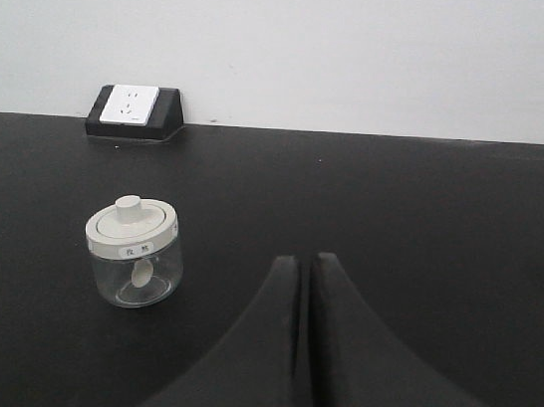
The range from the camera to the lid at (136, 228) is 44.0 centimetres.
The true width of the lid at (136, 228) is 8.0 centimetres.
